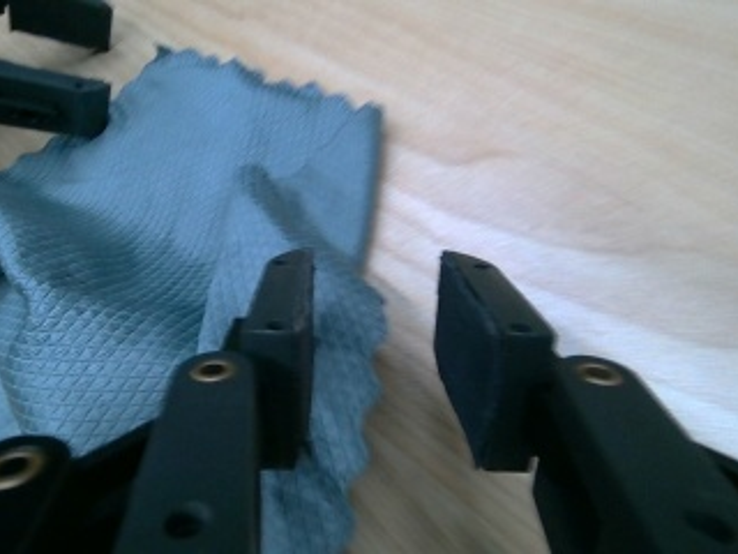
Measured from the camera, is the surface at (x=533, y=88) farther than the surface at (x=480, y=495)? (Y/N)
Y
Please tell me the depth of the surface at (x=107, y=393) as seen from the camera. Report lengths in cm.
11.0 centimeters
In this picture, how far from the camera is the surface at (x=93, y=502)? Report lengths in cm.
5.9 centimeters
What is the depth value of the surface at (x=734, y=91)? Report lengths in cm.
14.7 centimeters
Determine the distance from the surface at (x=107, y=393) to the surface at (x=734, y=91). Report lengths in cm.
18.4 centimeters
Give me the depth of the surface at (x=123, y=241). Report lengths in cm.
16.2 centimeters
